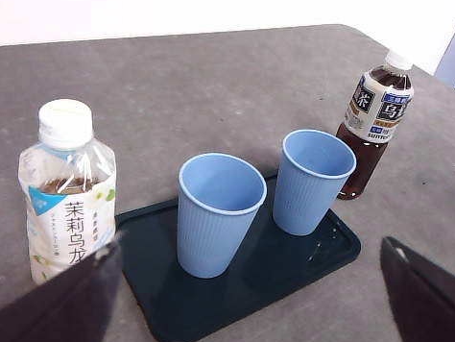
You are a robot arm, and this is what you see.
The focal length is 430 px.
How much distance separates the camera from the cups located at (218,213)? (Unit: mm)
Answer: 372 mm
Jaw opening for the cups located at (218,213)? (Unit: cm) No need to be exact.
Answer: 7 cm
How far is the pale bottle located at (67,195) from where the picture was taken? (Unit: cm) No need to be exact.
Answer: 27 cm
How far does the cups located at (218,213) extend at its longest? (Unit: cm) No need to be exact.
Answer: 12 cm
